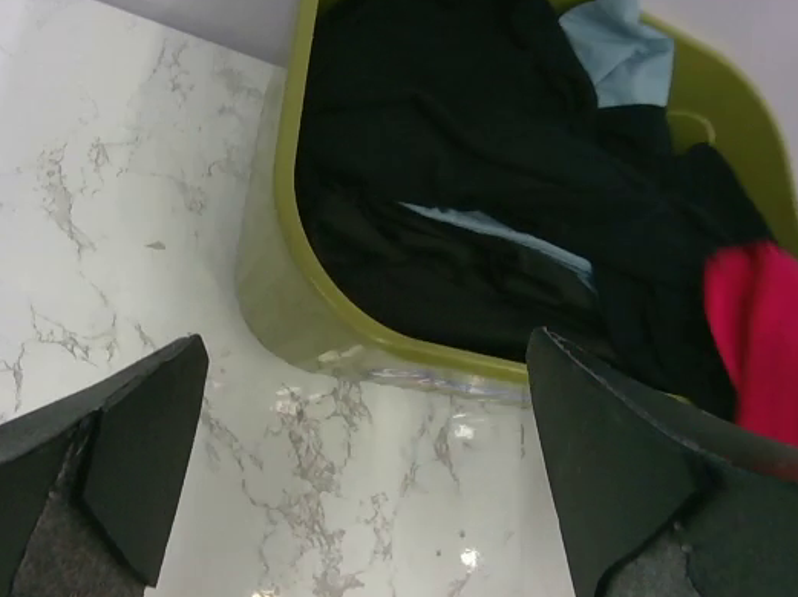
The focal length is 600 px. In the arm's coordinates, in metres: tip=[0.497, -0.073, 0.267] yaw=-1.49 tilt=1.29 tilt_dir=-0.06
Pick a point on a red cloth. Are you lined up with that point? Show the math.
Red cloth: pixel (781, 328)
Going straight down, the gripper lands at: (190, 446)
Error right in the picture: about 0.233 m
Error up in the picture: about 0.041 m
Picture right, in the arm's axes = (cos(yaw), sin(yaw)) = (cos(-1.49), sin(-1.49)) = (0.081, -0.997)
Picture up, in the arm's axes = (-sin(yaw), cos(yaw)) = (0.997, 0.081)
Move = error right * picture right + error up * picture up = 0.233 * (0.081, -0.997) + 0.041 * (0.997, 0.081) = (0.060, -0.229) m
Goal = tip + move = (0.497, -0.073) + (0.060, -0.229) = (0.557, -0.302) m
Distance to move = sqrt(0.060^2 + (-0.229)^2) = 0.237 m
Lined up (within 0.02 m)? 0.237 >= 0.02, so no
